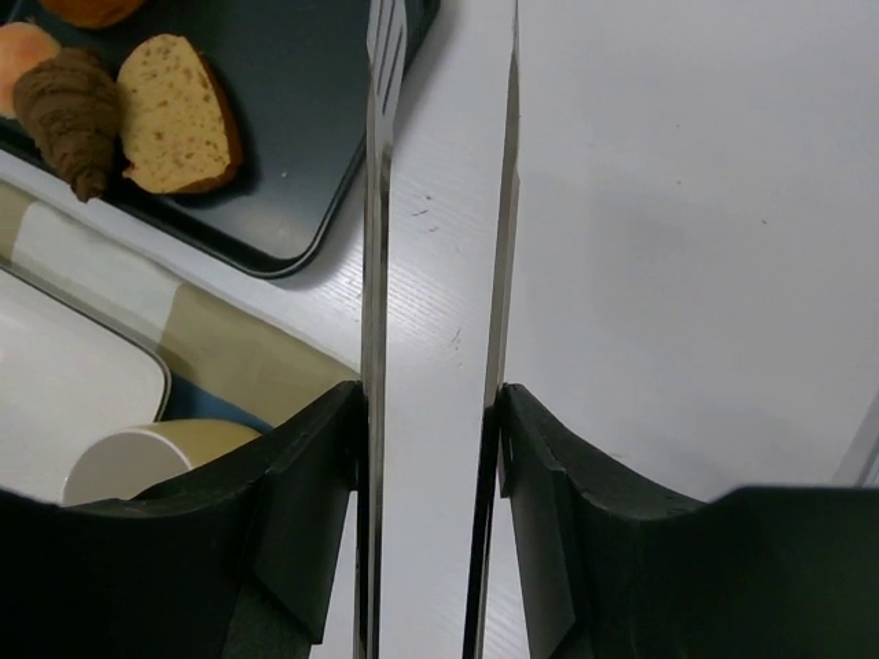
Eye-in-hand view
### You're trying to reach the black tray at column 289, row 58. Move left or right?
left

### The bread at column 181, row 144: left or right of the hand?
left

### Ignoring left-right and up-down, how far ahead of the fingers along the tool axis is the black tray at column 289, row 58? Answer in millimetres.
about 303 mm

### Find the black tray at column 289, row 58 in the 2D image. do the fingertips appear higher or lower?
lower

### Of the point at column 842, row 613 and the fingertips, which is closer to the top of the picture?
the fingertips

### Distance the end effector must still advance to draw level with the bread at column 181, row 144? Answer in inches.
about 9.4 in

